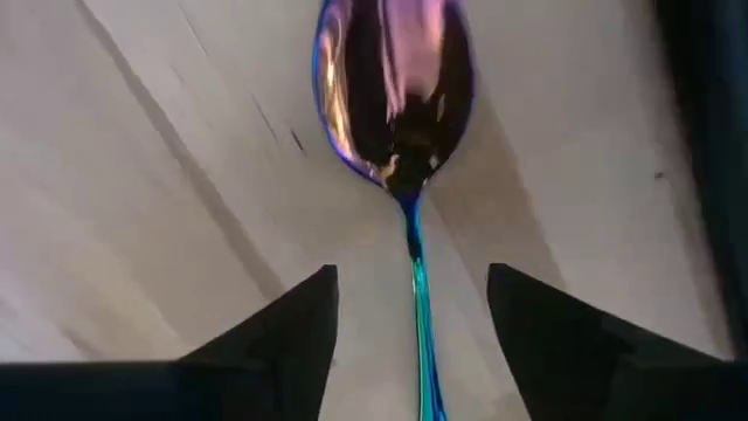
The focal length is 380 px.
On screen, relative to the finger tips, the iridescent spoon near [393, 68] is higher.
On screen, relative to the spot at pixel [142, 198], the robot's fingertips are lower.
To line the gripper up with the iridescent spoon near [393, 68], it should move 6 mm left and 56 mm up.
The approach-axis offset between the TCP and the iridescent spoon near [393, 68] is 17 mm.
